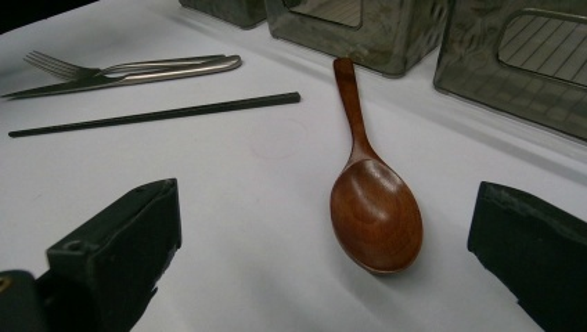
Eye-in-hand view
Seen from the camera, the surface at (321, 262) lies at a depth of 139 mm.
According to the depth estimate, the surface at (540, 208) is 66 mm from the camera.
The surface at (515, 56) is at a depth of 222 mm.
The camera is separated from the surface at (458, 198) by 152 mm.
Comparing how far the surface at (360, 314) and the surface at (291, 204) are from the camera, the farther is the surface at (291, 204).
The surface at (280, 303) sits 129 mm from the camera.
